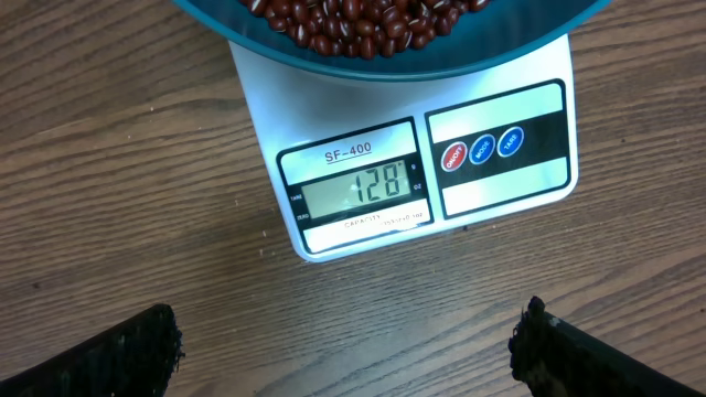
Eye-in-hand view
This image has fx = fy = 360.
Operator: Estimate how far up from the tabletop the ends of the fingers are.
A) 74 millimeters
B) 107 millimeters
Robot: B
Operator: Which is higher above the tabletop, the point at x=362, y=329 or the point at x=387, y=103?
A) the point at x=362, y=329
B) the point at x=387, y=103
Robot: B
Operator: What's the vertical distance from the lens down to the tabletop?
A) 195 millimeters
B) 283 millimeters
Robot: A
